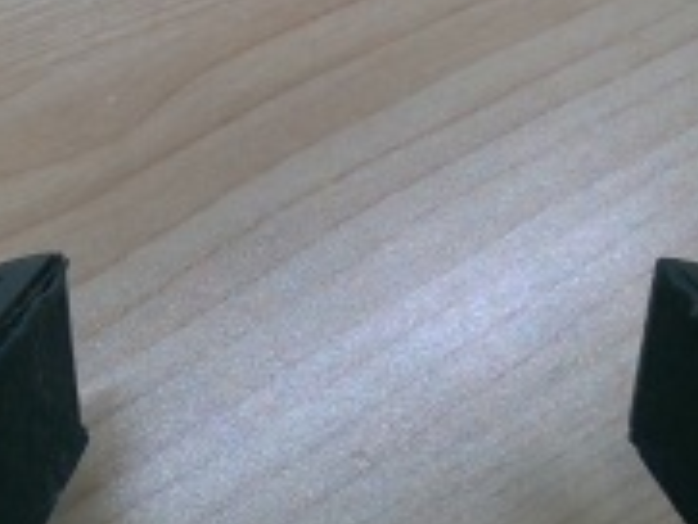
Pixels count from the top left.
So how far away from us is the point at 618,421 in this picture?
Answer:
12.1 centimetres
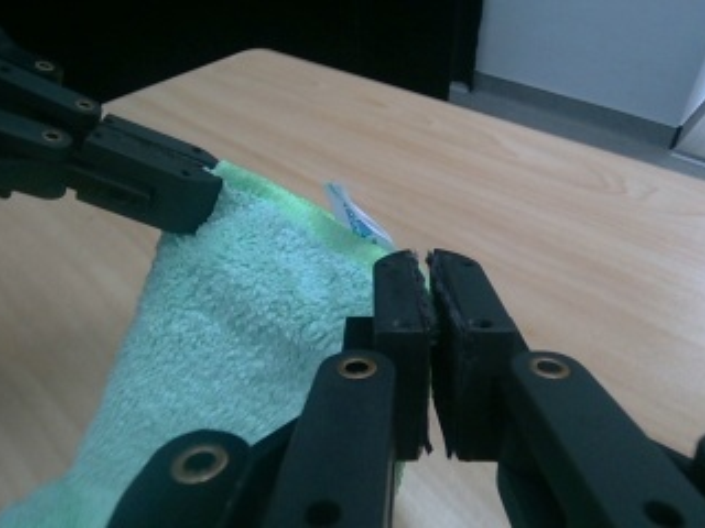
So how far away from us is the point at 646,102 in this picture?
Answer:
149.3 centimetres
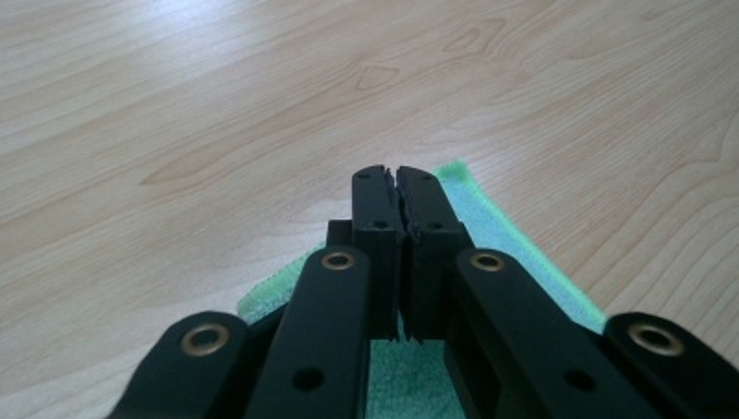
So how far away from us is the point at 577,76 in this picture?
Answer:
26.8 centimetres
